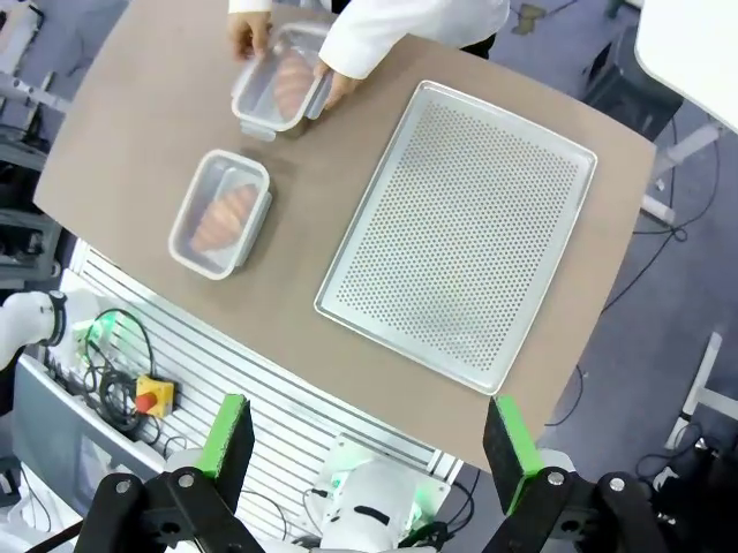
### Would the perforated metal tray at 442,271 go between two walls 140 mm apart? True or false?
False.

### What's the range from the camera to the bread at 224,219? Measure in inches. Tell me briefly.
In this image, the depth of the bread at 224,219 is roughly 24.9 in.

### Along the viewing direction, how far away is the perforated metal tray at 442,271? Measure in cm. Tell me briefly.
The perforated metal tray at 442,271 sits 61.2 cm from the camera.

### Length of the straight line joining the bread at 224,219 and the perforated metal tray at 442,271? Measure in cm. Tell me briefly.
Between the bread at 224,219 and the perforated metal tray at 442,271, the distance is 34.9 cm.

